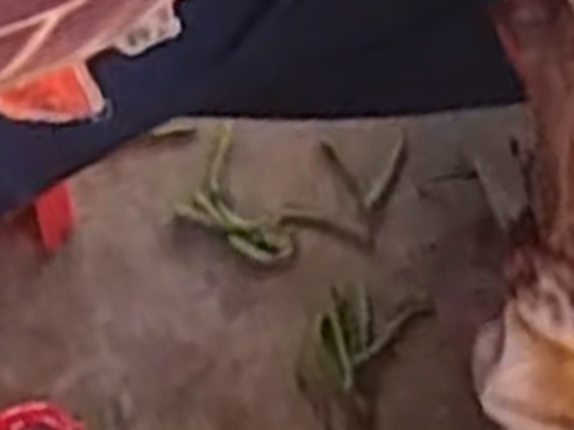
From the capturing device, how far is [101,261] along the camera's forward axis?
0.647 m

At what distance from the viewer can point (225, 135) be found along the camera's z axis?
682 millimetres

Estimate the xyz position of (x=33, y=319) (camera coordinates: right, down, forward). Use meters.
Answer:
(-0.107, 0.044, 0.627)

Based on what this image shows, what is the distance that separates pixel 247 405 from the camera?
62.0 centimetres

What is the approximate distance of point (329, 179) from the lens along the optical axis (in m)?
0.681

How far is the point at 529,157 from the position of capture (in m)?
0.576

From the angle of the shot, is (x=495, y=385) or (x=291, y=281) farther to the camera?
(x=291, y=281)

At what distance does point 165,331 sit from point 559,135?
32.9 cm

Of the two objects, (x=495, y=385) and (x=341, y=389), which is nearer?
(x=495, y=385)

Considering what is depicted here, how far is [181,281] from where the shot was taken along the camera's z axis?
64.9 cm

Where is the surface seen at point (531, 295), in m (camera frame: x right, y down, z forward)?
(0.053, 0.018, 0.333)

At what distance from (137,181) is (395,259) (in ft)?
0.391

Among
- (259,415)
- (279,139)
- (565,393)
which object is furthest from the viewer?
(279,139)

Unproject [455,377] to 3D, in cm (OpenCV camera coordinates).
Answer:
(7.1, 6.8, 64.0)

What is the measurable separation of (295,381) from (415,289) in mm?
71

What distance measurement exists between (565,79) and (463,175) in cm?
36.2

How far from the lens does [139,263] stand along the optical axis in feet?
2.132

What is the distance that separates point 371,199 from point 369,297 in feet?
0.167

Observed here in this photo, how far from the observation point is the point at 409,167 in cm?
69.0

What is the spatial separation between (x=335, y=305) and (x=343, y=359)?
0.085 ft

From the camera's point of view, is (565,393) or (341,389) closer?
(565,393)

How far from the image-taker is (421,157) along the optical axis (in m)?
0.693

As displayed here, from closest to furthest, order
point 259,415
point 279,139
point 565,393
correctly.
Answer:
point 565,393 → point 259,415 → point 279,139
